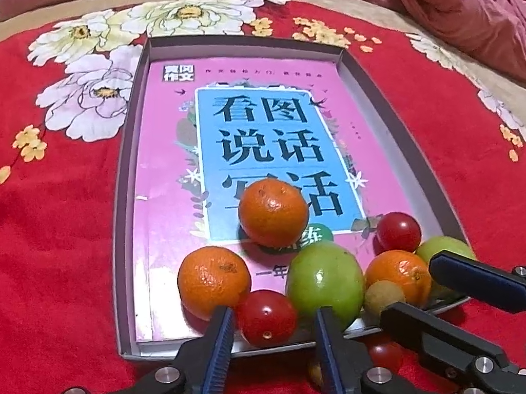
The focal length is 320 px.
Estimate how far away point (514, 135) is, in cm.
35.6
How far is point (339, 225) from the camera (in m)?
0.221
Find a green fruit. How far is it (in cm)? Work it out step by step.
Position in the image: (324, 275)
Endpoints: (288, 271), (364, 292)
Size in the image = √((364 - 288)² + (292 - 271)²) = 79 px
Actual size ≈ 4.1 cm
Distance = focal length · actual size / size in the image = 320 · 4.1 / 79 = 16.6 cm
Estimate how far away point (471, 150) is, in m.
0.315
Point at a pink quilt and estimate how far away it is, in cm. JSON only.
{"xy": [481, 22], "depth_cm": 46.4}
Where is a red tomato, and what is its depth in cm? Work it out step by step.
Position in the image: (267, 316)
Endpoints: (263, 290), (271, 345)
Size in the image = √((271 - 263)² + (345 - 290)²) = 56 px
Actual size ≈ 2.7 cm
Distance = focal length · actual size / size in the image = 320 · 2.7 / 56 = 15.4 cm
